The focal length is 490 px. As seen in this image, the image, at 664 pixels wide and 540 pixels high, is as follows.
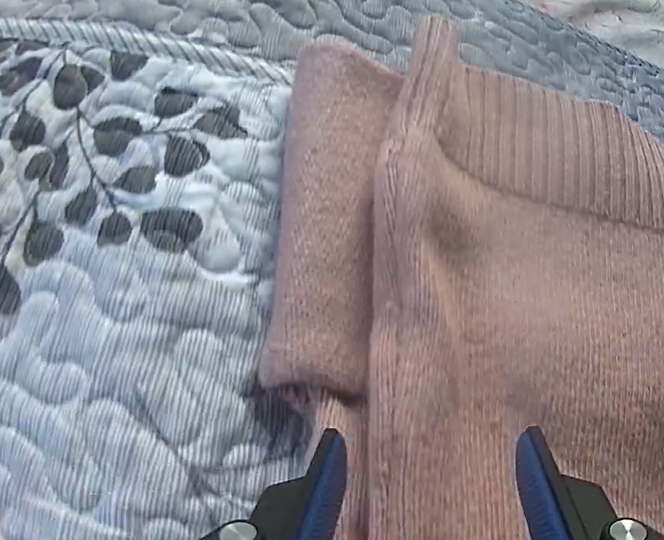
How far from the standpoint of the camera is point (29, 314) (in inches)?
6.21

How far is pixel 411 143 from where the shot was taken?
18.2cm

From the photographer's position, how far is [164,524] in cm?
13.4

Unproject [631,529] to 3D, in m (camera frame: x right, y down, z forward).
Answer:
(0.049, 0.043, 0.062)

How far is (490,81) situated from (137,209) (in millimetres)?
177

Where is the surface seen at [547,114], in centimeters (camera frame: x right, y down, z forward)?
(10.7, -8.2, 22.4)

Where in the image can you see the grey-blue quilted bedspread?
[30, 409]

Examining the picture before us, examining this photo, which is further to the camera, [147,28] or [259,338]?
[147,28]

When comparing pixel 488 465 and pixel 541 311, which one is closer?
pixel 488 465

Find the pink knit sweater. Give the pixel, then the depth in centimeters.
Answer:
[590,314], 18.6 centimeters

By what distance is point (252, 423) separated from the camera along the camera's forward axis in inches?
6.33

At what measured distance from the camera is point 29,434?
0.452ft

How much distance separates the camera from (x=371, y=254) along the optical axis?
183 millimetres

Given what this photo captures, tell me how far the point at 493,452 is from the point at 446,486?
0.024 metres

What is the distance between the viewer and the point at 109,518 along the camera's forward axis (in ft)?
0.426

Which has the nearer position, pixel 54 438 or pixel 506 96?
pixel 54 438

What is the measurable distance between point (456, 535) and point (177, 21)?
27.3cm

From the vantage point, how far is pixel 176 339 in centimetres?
16.5

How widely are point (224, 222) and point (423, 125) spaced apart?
87 millimetres
